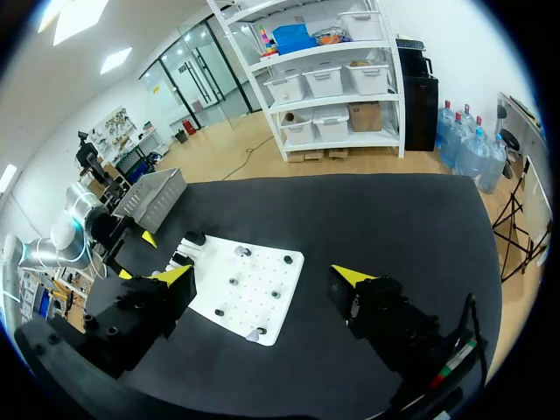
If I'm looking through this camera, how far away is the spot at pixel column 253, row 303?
25.9 cm
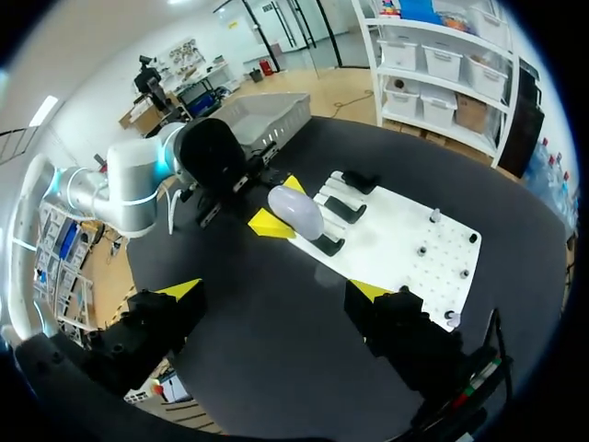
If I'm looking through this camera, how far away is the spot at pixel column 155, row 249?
42.4 cm
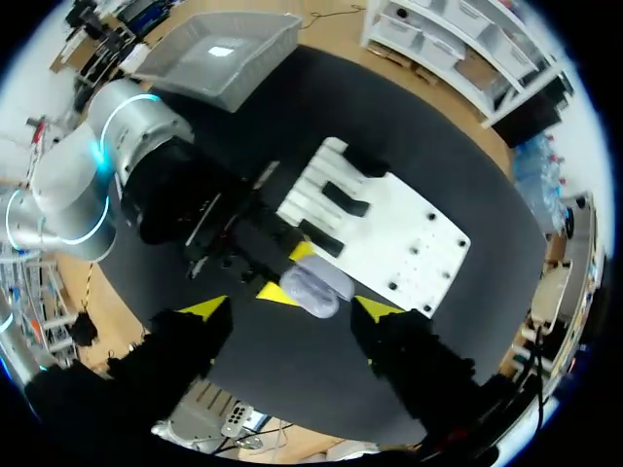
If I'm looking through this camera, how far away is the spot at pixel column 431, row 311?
26.2 cm
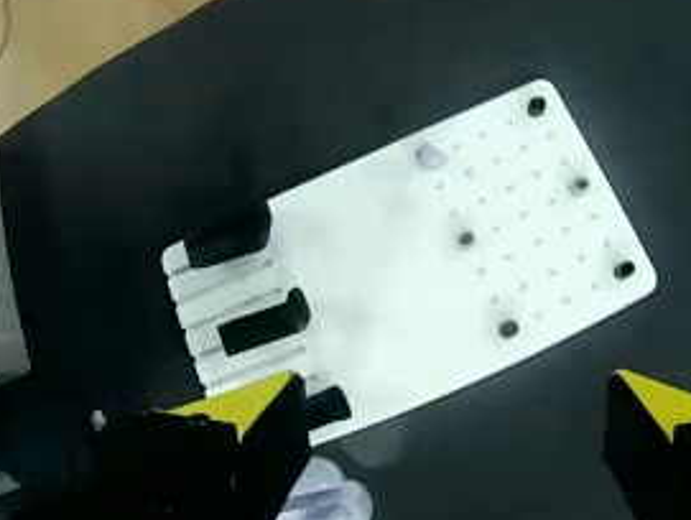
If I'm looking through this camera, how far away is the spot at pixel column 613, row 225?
30.5 cm
